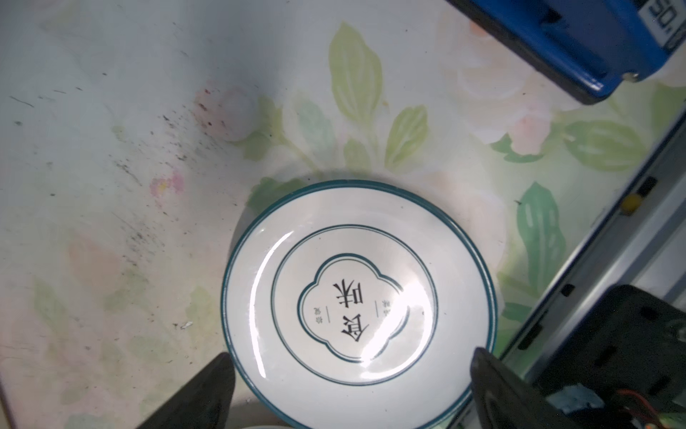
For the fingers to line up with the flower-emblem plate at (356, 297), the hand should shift 0.008 metres to the right.
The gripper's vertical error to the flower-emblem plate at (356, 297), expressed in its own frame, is 0.035 metres down.
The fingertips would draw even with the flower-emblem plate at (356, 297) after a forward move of 0.072 metres.
